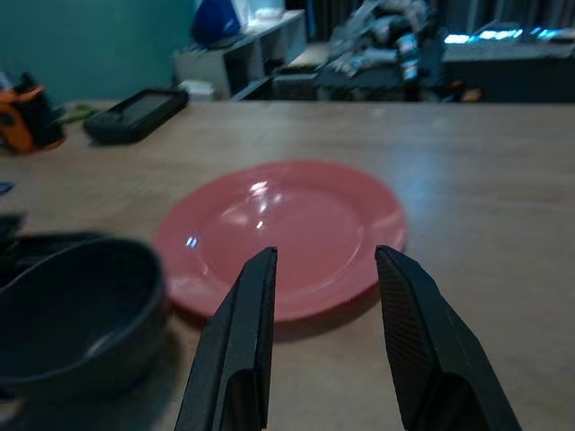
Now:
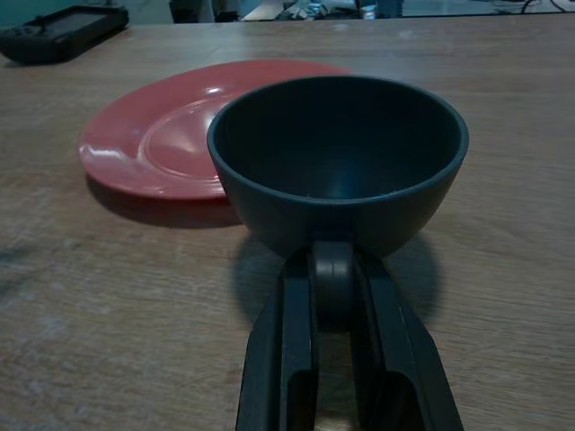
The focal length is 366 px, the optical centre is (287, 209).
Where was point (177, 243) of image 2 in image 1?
hidden
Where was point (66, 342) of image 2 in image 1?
out of view
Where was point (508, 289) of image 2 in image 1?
out of view
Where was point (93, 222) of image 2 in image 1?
hidden
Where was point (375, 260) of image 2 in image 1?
on the gripper
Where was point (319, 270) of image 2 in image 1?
out of view
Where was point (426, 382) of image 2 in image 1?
on the gripper
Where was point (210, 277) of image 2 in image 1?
hidden
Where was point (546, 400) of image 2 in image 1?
out of view
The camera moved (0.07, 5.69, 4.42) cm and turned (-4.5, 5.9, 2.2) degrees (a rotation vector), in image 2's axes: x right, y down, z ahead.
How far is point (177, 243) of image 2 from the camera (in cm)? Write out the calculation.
In image 1: hidden, so can't triangulate
Estimated depth ≈ 18.7 cm
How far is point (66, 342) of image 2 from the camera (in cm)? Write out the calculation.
In image 1: out of view, so can't triangulate
Estimated depth ≈ 14.9 cm
